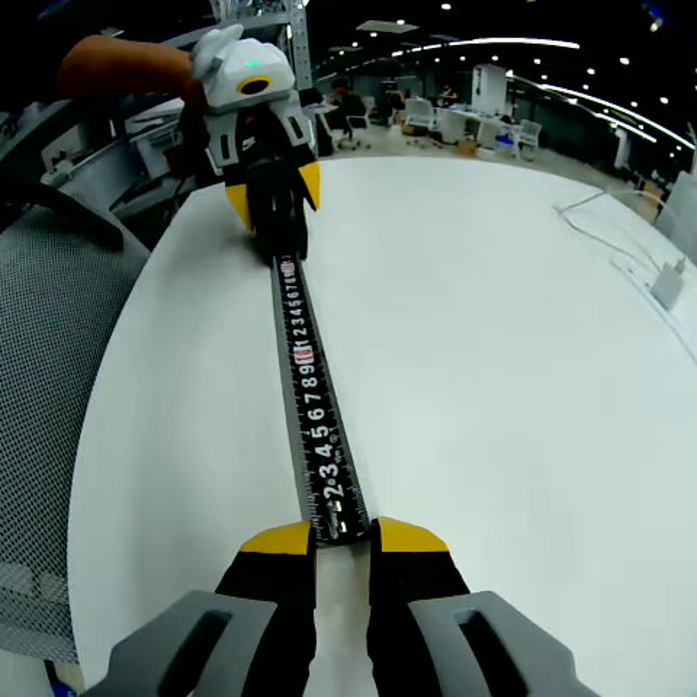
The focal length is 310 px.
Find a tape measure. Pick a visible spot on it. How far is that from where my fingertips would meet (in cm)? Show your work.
Where the fingertips would meet: at (353, 510), depth ~ 12.5 cm
Tape measure: at (323, 463), depth ~ 13.4 cm
Forward = object depth - fingertip depth = 13.4 - 12.5 = 0.9 cm
Right of the fingertips ~ -1.4 cm
Down from the fingertips ~ -2.0 cm
Total distance = sqrt(forward**2 + right**2 + down**2) = sqrt(0.9**2 + (-1.4)**2 + (-2.0)**2) = 2.6 cm
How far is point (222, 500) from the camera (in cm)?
13.4
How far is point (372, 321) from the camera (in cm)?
20.5
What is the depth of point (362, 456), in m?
0.147
